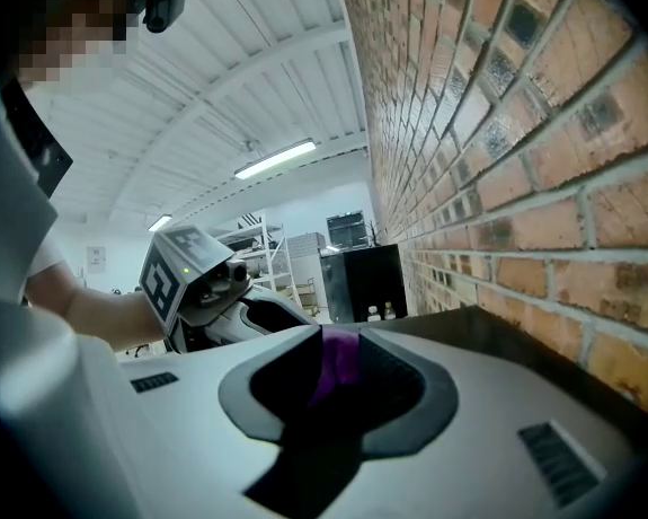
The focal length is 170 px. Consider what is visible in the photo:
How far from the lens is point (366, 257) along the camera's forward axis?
903 millimetres

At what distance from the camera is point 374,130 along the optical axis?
1.100 m

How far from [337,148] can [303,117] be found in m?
0.754

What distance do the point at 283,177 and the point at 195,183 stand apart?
5.725 ft

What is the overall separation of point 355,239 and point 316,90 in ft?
10.210

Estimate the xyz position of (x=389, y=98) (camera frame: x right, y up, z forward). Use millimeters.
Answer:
(259, 652, 485)

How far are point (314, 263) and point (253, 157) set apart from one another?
2550mm

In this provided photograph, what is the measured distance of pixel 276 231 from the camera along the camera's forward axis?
323.9 centimetres

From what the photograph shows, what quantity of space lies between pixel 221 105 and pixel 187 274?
2.235 m

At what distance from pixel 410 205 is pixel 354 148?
217.5 centimetres

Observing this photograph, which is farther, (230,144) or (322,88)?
(230,144)

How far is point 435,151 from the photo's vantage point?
31.4cm

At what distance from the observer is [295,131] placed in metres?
1.966

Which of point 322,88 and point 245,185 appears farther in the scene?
point 245,185

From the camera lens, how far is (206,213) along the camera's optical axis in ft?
11.870

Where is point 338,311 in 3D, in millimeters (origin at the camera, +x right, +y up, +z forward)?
(89, -329, 1044)

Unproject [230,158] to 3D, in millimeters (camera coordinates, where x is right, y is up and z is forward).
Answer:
(-1521, 1566, 2255)

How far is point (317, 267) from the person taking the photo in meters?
3.968

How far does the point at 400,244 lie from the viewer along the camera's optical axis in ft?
4.259

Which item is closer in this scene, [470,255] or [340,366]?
[340,366]

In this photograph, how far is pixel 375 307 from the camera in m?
0.848

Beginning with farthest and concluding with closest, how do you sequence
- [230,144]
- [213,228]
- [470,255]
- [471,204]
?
[213,228]
[230,144]
[470,255]
[471,204]

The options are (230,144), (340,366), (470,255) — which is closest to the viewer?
(340,366)
